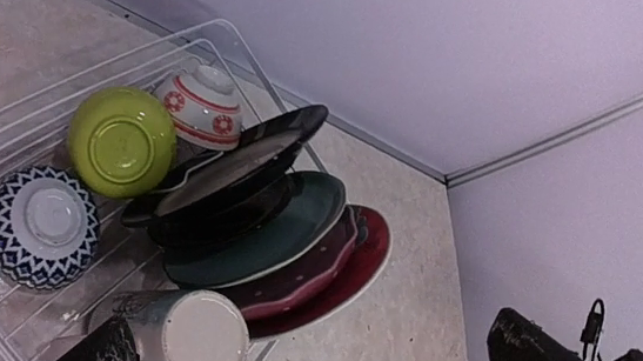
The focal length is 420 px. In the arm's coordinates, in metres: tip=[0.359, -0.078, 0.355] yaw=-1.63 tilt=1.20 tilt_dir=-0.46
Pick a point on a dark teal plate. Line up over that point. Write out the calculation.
Dark teal plate: pixel (313, 211)
Going straight down, the gripper lands at: (47, 339)
Error right in the picture ~ 0.175 m
Error up in the picture ~ 0.137 m
Picture right, in the arm's axes = (cos(yaw), sin(yaw)) = (cos(-1.63), sin(-1.63)) = (-0.059, -0.998)
Picture up, in the arm's axes = (-sin(yaw), cos(yaw)) = (0.998, -0.059)
Move = error right * picture right + error up * picture up = 0.175 * (-0.059, -0.998) + 0.137 * (0.998, -0.059) = (0.126, -0.183) m
Target = tip + move = (0.359, -0.078) + (0.126, -0.183) = (0.485, -0.261) m
Distance to move = sqrt(0.126**2 + (-0.183)**2) = 0.222 m
Lined up before moving (within 0.02 m)? 0.222 >= 0.02, so no
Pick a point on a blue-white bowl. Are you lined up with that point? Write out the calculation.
Blue-white bowl: pixel (41, 227)
Going straight down, the gripper lands at: (47, 339)
Error right in the picture ~ -0.035 m
Error up in the picture ~ 0.085 m
Picture right, in the arm's axes = (cos(yaw), sin(yaw)) = (cos(-1.63), sin(-1.63)) = (-0.059, -0.998)
Picture up, in the arm's axes = (-sin(yaw), cos(yaw)) = (0.998, -0.059)
Move = error right * picture right + error up * picture up = -0.035 * (-0.059, -0.998) + 0.085 * (0.998, -0.059) = (0.087, 0.030) m
Target = tip + move = (0.359, -0.078) + (0.087, 0.030) = (0.446, -0.048) m
Distance to move = sqrt(0.087**2 + 0.030**2) = 0.092 m
Lined up (within 0.02 m)? 0.092 >= 0.02, so no
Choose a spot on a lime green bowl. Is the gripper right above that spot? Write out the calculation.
Lime green bowl: pixel (122, 139)
Going straight down, the gripper lands at: (47, 339)
Error right in the picture ~ 0.012 m
Error up in the picture ~ 0.176 m
Picture right, in the arm's axes = (cos(yaw), sin(yaw)) = (cos(-1.63), sin(-1.63)) = (-0.059, -0.998)
Picture up, in the arm's axes = (-sin(yaw), cos(yaw)) = (0.998, -0.059)
Move = error right * picture right + error up * picture up = 0.012 * (-0.059, -0.998) + 0.176 * (0.998, -0.059) = (0.175, -0.022) m
Target = tip + move = (0.359, -0.078) + (0.175, -0.022) = (0.534, -0.100) m
Distance to move = sqrt(0.175**2 + (-0.022)**2) = 0.176 m
Lined up (within 0.02 m)? 0.176 >= 0.02, so no
